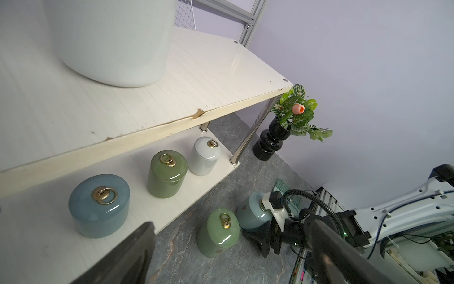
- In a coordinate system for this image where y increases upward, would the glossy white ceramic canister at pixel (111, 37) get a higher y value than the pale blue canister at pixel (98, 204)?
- yes
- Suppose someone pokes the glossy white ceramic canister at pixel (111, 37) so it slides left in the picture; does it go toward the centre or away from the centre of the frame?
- away from the centre
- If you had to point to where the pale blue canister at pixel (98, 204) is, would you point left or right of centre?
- left
